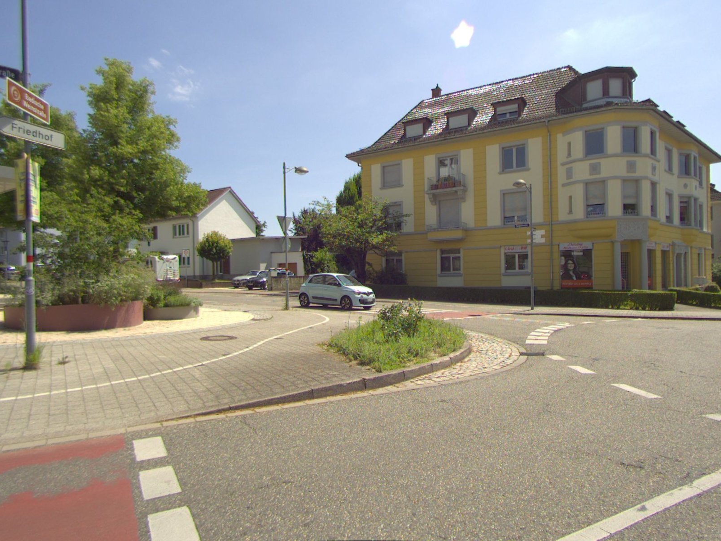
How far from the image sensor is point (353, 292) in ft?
62.3

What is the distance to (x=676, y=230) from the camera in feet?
104

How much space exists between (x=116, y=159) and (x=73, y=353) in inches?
809

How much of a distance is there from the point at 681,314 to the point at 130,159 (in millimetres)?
28527

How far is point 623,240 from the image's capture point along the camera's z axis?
26603 mm

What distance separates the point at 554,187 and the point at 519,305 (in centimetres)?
1053

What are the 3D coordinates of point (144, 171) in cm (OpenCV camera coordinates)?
(-1332, -586, 2776)

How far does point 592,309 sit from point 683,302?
281 inches

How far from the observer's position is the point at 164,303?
13.3 m

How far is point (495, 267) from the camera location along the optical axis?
98.0ft

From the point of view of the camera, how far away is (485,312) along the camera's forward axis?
17.8 metres

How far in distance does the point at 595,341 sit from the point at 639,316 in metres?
8.12

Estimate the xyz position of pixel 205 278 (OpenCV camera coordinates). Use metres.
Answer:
(-12.90, 0.67, 37.21)

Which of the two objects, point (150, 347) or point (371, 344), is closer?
point (371, 344)

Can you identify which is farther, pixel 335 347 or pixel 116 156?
pixel 116 156

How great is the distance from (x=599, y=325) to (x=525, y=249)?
16619 mm

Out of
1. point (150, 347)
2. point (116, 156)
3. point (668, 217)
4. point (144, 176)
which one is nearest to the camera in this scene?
point (150, 347)

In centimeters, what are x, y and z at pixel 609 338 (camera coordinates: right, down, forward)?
(602, 157, 1060)

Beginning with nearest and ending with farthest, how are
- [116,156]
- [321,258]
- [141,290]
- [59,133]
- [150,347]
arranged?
[59,133], [150,347], [141,290], [116,156], [321,258]

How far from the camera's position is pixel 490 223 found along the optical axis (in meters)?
29.9

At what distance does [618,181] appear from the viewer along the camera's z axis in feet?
84.7

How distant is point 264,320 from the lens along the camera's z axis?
12360 millimetres

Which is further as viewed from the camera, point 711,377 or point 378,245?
point 378,245
